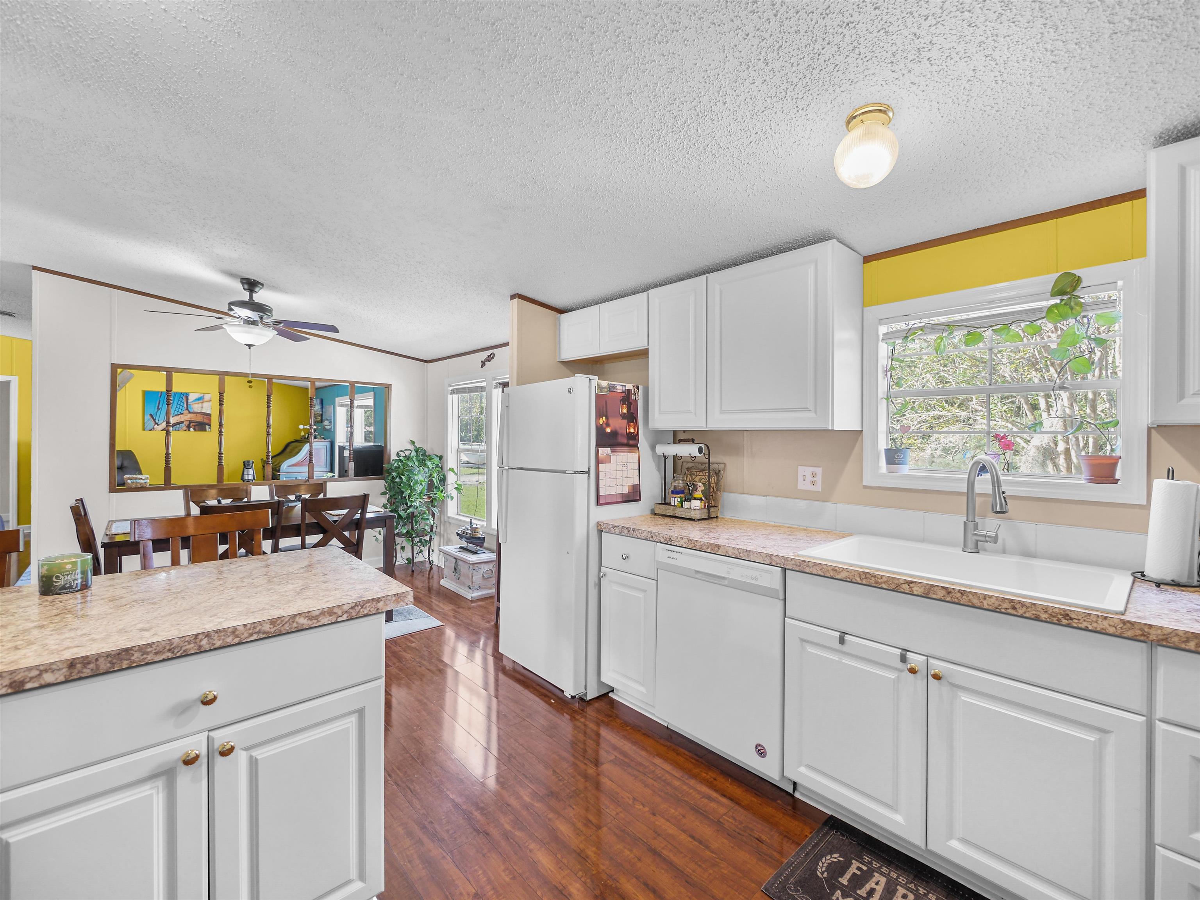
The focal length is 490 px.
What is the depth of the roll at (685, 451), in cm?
264.5
